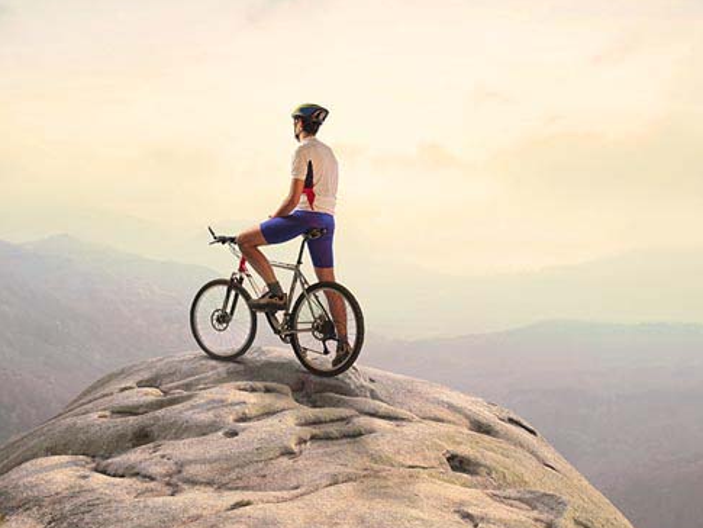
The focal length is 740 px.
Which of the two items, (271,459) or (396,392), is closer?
(271,459)

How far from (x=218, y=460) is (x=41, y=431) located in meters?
7.07

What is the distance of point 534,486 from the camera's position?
15421mm

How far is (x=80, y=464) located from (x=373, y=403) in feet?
21.7

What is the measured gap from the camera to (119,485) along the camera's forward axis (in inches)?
491

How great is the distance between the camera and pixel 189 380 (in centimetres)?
1866

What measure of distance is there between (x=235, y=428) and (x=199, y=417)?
3.88 ft

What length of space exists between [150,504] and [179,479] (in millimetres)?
1511

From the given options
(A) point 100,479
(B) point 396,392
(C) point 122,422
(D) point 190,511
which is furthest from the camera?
(B) point 396,392

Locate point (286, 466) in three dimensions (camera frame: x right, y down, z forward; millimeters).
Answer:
(-1171, 3635, 13118)

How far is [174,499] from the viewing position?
11.3 m

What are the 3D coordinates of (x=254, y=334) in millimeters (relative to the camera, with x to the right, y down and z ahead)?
(-2533, 1847, 19022)

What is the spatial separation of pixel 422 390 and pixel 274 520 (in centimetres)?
1008

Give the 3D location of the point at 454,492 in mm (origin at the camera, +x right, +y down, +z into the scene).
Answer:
(1710, 3847, 12623)

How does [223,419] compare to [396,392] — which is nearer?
[223,419]

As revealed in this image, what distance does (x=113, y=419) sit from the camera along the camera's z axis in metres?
16.6

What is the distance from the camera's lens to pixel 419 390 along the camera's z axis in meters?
19.8

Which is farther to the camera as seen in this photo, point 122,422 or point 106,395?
point 106,395

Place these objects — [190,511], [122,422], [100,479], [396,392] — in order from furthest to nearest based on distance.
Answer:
[396,392]
[122,422]
[100,479]
[190,511]

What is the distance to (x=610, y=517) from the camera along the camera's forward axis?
1546 cm

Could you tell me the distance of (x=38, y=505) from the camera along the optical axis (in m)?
11.8

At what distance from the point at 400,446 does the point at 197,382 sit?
6.30 metres

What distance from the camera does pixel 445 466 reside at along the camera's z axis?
14.6 meters
